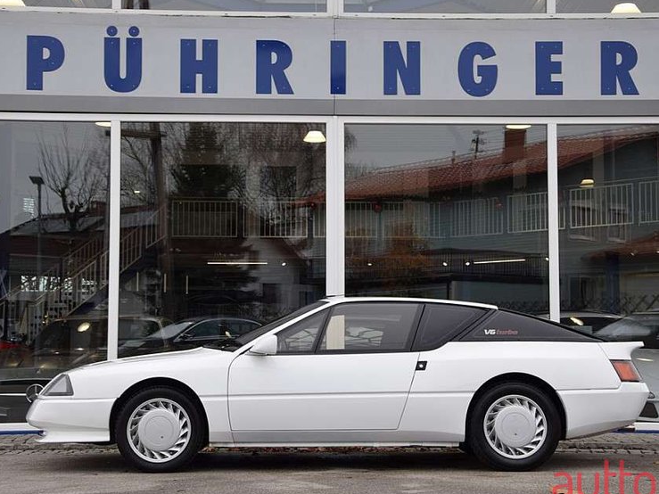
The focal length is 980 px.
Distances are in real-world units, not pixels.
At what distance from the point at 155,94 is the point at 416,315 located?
437 centimetres

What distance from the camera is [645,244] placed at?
1087cm

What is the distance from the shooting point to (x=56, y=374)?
10524mm

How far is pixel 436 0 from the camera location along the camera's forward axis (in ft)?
36.3

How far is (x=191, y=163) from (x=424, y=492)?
5.27 m

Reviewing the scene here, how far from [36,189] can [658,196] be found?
689cm

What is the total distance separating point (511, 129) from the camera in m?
11.0

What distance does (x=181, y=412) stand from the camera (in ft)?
25.4

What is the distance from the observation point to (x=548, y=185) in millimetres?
10897

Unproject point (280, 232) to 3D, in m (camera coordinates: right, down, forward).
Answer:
(-0.55, -0.16, 10.89)

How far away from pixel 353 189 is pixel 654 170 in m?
3.41

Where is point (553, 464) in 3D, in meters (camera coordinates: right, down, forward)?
(1.90, 1.84, 8.30)

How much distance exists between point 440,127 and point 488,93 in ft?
2.12

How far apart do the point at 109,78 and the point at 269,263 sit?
2691mm

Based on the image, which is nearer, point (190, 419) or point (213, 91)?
point (190, 419)

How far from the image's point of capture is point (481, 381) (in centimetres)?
778

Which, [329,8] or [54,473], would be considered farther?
[329,8]

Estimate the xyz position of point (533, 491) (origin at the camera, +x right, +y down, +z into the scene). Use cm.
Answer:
(144, 173, 691)

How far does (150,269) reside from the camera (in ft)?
35.3

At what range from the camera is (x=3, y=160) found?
35.2 ft

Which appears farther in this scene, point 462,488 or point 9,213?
point 9,213
